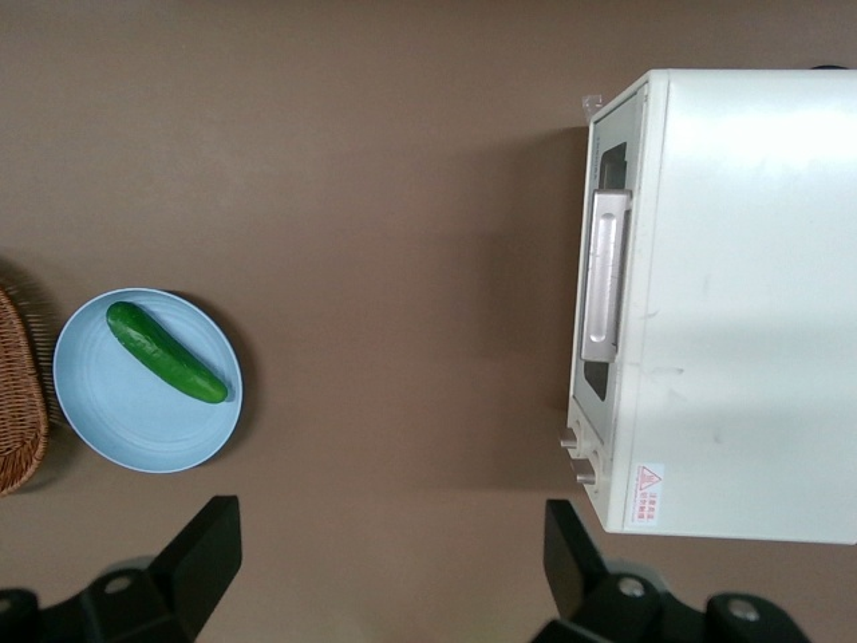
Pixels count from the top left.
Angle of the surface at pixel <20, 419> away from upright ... 86 degrees
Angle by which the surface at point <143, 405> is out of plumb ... 90 degrees
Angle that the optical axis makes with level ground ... 79 degrees
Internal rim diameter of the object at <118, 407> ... 21.1cm
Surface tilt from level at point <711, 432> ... 1 degree
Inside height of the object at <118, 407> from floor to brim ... 1.4cm
